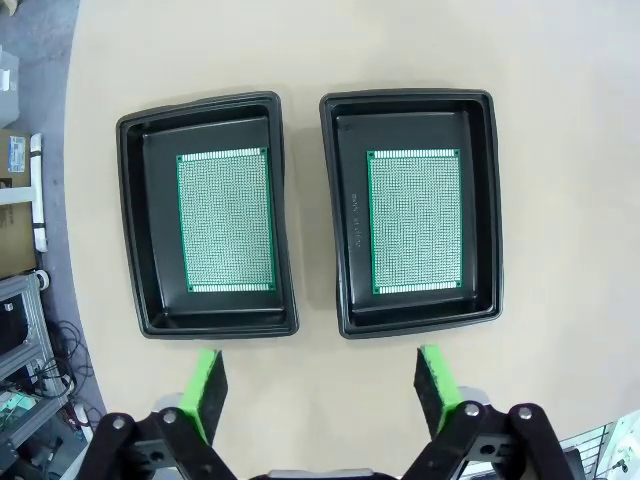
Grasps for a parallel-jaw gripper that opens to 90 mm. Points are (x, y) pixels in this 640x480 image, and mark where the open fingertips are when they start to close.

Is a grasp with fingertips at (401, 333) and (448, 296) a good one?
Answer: No

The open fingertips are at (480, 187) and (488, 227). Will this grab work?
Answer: No

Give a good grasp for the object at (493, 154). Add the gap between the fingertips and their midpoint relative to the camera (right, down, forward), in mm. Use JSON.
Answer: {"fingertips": [[301, 192], [372, 192]], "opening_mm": 57, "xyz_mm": [14, -42, 286]}

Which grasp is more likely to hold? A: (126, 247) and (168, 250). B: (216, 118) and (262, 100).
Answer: A

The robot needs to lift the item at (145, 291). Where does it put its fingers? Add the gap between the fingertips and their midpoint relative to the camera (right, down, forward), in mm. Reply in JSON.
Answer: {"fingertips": [[118, 220], [167, 203]], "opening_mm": 53, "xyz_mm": [-156, -28, 289]}

